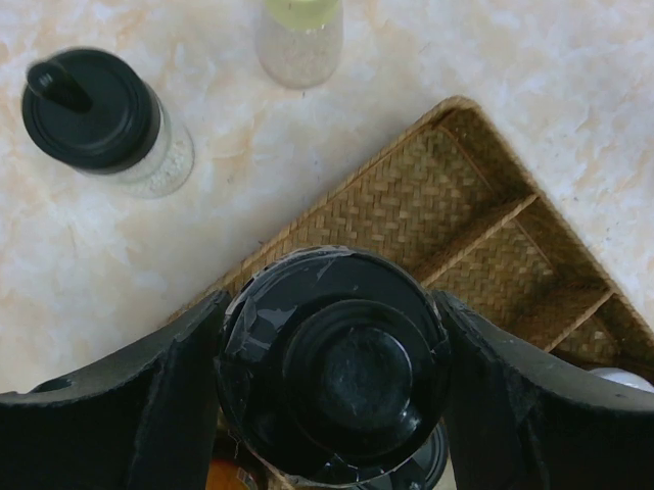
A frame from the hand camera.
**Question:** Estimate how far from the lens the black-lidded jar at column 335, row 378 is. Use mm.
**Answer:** Approx. 99 mm

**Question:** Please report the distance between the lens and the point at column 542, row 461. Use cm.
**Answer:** Approx. 6.8 cm

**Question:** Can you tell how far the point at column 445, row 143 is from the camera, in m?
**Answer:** Approx. 0.349 m

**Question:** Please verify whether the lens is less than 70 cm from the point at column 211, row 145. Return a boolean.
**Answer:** True

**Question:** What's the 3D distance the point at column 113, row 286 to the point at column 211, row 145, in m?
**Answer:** Approx. 0.128 m

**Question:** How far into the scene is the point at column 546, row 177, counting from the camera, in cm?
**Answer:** Approx. 35.8 cm

